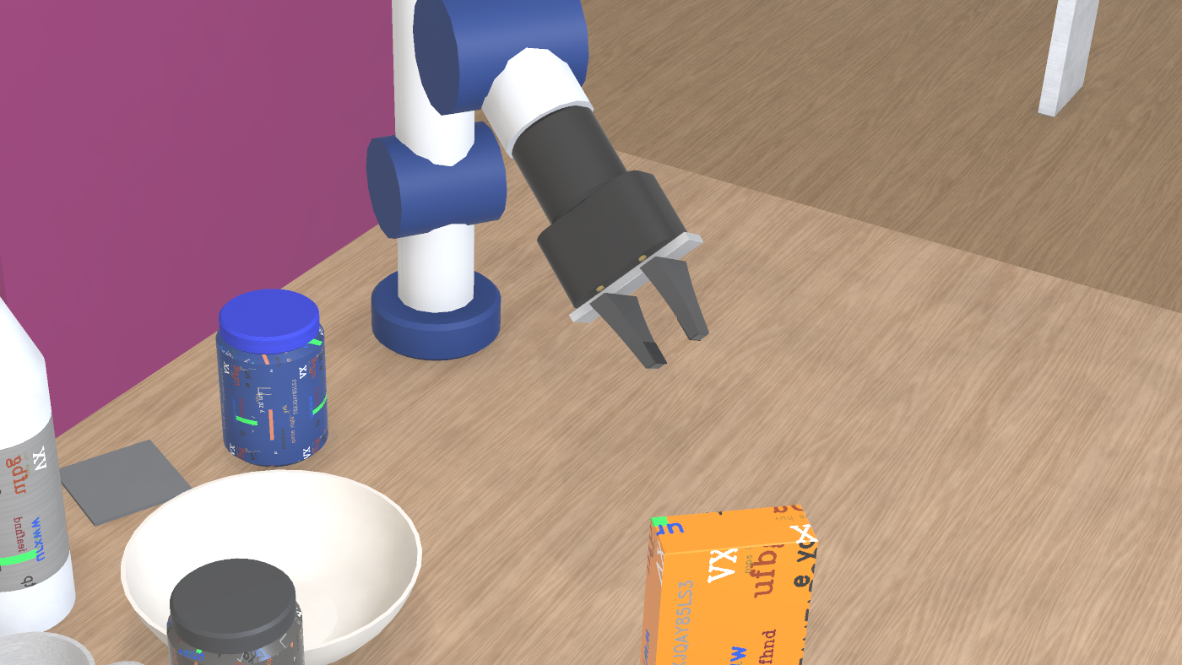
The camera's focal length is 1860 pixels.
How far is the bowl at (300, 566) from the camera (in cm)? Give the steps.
Actual span ~ 19.1 cm
Endpoints: (129, 542), (414, 582)
Span in the image = sqrt((414 - 129)**2 + (582 - 542)**2) = 288 px
Depth = focal length * actual span / span in the image = 1860 * 19.1 / 288 = 123.4 cm
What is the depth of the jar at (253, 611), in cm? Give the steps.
Actual span ~ 7.2 cm
Endpoints: (170, 611), (300, 611)
Span in the image = 300 - 170 = 130 px
Depth = focal length * actual span / span in the image = 1860 * 7.2 / 130 = 103.0 cm
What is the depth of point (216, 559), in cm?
127.8
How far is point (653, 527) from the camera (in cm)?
109.5
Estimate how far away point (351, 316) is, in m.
1.59
